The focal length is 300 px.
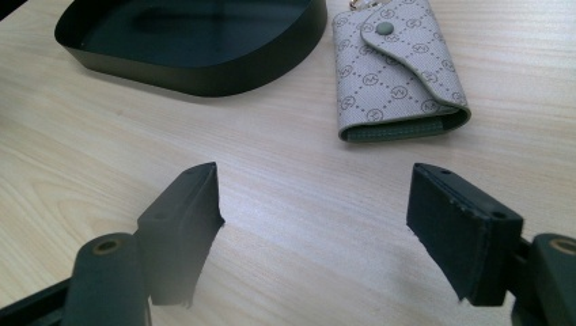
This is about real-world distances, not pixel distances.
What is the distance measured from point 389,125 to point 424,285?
81mm

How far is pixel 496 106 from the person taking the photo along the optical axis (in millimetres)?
158

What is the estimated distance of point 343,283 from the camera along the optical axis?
0.433 feet

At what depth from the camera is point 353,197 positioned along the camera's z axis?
15.2cm

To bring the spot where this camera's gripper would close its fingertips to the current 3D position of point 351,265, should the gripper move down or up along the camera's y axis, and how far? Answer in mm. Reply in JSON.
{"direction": "down", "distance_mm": 41}

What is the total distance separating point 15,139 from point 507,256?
14.15 inches

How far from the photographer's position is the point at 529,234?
0.124 m

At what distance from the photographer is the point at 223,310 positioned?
139 mm

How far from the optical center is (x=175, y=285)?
6.8 cm

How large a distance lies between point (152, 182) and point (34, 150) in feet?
0.461

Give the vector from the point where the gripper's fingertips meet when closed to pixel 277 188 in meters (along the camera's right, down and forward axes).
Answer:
(-0.014, 0.008, 0.055)

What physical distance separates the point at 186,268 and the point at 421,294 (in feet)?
0.327

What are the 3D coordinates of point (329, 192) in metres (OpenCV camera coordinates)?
(0.022, 0.016, 0.157)

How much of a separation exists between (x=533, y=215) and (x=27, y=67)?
481 millimetres

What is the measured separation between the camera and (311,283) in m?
0.136

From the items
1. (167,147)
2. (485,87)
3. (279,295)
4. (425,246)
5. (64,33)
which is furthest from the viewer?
(64,33)

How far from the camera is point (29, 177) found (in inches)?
9.09

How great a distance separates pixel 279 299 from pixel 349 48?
5.82 inches

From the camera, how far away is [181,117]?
0.221m

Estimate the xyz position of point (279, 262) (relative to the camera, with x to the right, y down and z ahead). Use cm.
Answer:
(-0.4, 4.9, 14.4)

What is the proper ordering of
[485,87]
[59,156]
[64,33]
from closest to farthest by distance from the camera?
[485,87] → [59,156] → [64,33]

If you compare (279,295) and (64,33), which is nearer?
(279,295)

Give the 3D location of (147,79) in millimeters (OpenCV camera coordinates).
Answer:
(-118, -70, 247)

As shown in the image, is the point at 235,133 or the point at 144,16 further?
the point at 144,16

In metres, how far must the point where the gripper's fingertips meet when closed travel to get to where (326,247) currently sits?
0.047

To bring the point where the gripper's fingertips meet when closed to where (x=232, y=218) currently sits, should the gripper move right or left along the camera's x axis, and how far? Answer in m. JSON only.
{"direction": "left", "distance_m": 0.039}
